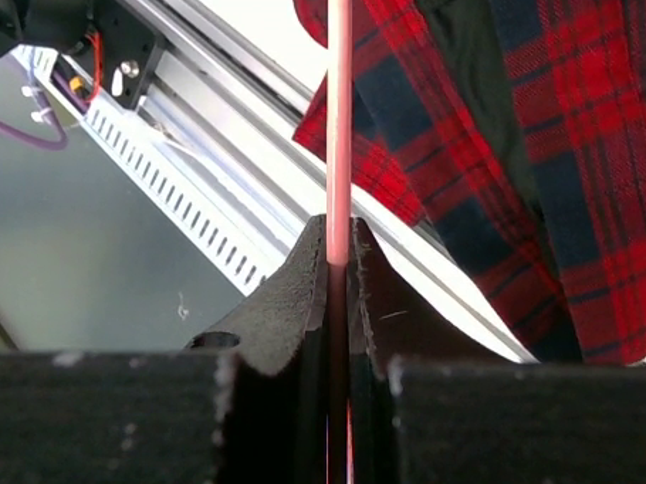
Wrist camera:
| measured depth of the skirt near (616, 92) | 18.7 cm |
| 3D distance between point (77, 260) and the skirt near (616, 92) | 47.4 cm |
| point (234, 240) depth (from camera) | 41.3 cm |
